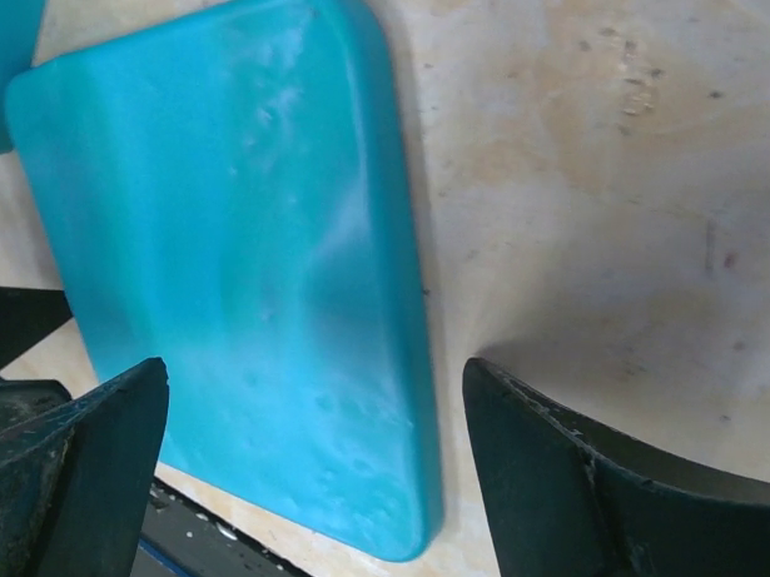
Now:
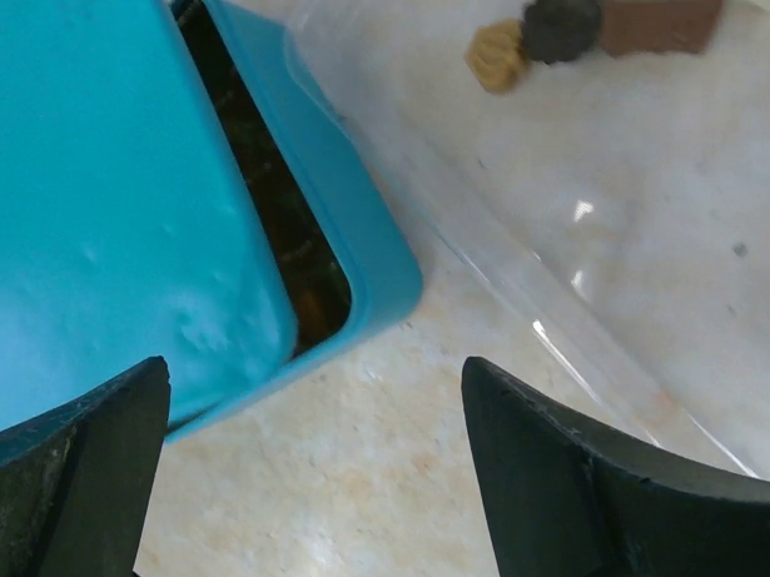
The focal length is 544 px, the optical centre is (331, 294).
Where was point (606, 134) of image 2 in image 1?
out of view
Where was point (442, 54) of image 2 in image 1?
out of view
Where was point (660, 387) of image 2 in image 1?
out of view
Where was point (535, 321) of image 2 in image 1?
out of view
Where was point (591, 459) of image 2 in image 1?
on the gripper
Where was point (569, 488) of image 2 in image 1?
on the gripper
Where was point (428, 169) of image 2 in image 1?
out of view
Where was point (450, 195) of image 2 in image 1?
out of view
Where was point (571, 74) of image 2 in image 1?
out of view
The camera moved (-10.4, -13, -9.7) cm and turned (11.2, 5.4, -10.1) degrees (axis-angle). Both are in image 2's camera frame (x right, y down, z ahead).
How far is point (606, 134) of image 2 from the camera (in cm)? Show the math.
In image 1: out of view, so can't triangulate
Depth ≈ 21.5 cm
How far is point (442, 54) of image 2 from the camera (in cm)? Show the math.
In image 1: out of view, so can't triangulate
Depth ≈ 24.7 cm
